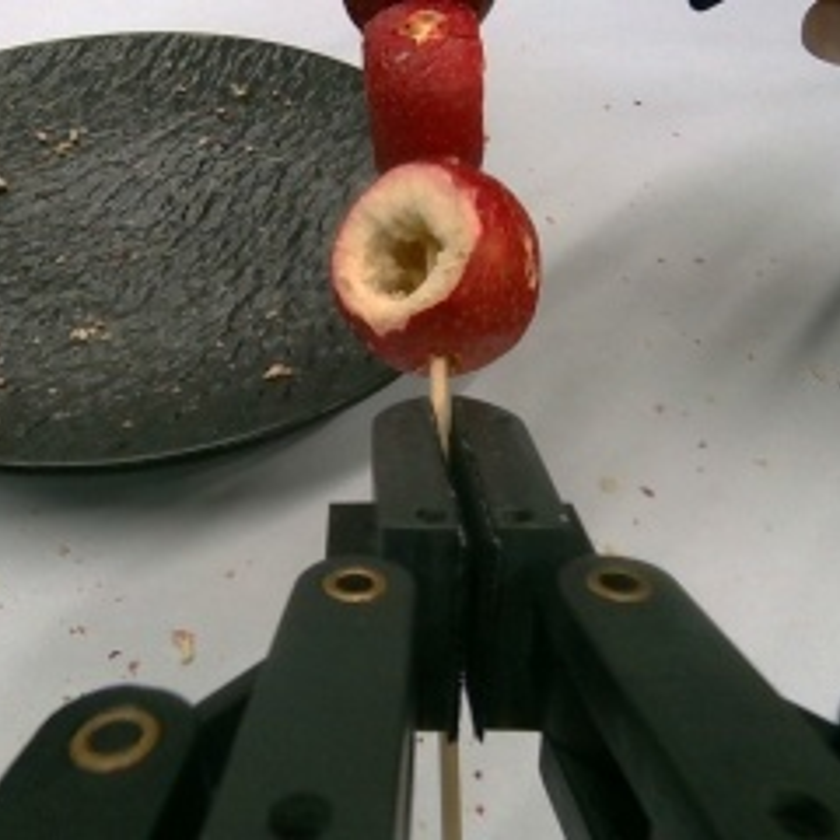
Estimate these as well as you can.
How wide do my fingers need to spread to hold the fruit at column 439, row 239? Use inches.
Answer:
About 1.1 inches.
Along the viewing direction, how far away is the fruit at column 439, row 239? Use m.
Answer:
It's roughly 0.098 meters from the lens.
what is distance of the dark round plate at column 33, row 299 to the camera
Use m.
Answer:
It's about 0.208 meters away.
